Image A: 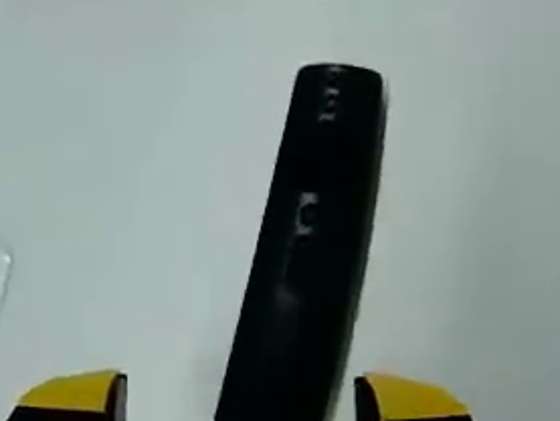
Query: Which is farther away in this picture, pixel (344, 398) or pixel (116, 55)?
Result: Pixel (116, 55) is farther.
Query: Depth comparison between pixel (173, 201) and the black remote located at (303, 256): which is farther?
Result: The more distant is pixel (173, 201).
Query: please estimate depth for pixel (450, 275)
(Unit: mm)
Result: 149 mm from the camera.
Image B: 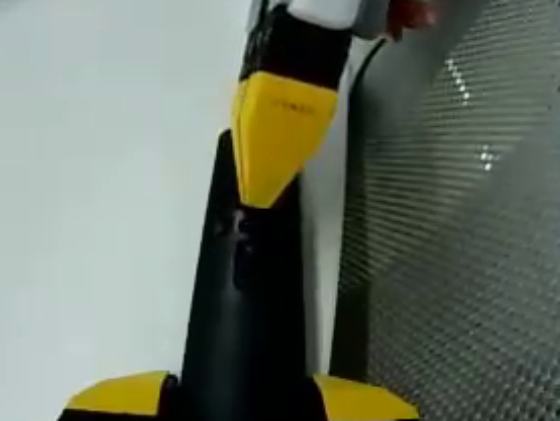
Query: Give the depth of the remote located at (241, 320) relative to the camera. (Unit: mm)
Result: It's about 124 mm away.
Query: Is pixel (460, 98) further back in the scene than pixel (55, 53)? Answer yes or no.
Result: No
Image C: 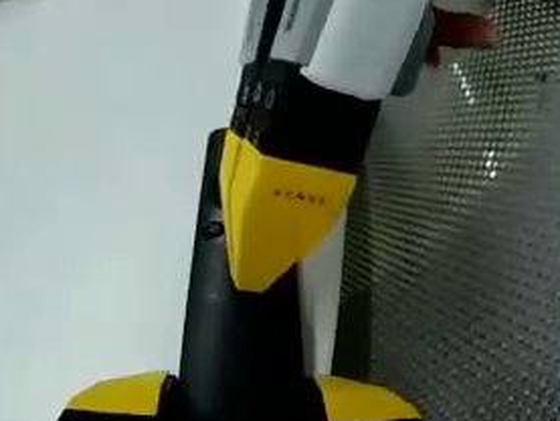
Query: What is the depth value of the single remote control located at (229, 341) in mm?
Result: Its depth is about 118 mm.
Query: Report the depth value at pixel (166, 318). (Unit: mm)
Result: It's 142 mm away.
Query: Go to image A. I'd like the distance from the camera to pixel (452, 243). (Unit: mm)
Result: It's roughly 153 mm from the lens.
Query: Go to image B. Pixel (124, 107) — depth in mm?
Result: I'd estimate 232 mm.
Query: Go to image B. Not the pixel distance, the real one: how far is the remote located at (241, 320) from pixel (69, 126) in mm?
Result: The distance is about 162 mm.
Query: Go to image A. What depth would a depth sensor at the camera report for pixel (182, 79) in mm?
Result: Looks like 196 mm.
